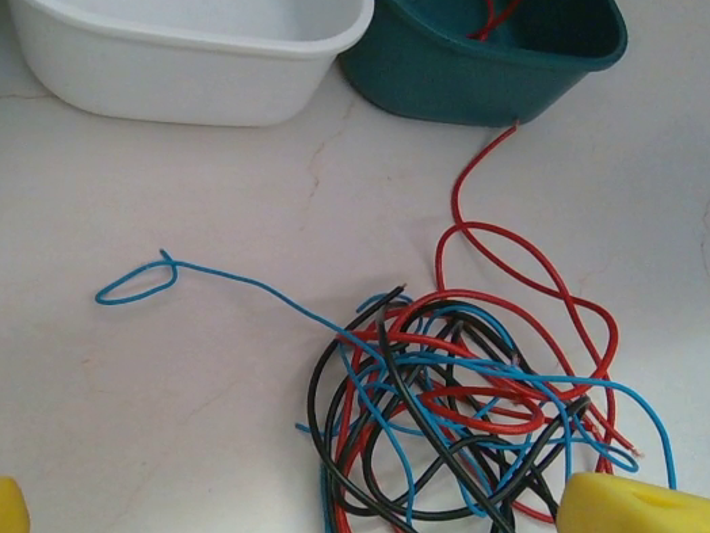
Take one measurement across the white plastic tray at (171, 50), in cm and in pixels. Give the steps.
Actual size ≈ 13.1 cm
Opposite edges: (25, 52), (336, 52)
Apparent size = 336 - 25 = 311 px
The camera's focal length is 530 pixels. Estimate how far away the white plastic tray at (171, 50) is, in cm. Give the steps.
Depth = focal length × actual size / apparent size = 530 × 13.1 / 311 = 22.3 cm
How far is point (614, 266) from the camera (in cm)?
31.5
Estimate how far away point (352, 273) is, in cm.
25.7
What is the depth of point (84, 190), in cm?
23.2
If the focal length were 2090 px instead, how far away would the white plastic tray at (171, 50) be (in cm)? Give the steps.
Depth = focal length × actual size / apparent size = 2090 × 13.1 / 311 = 88.0 cm
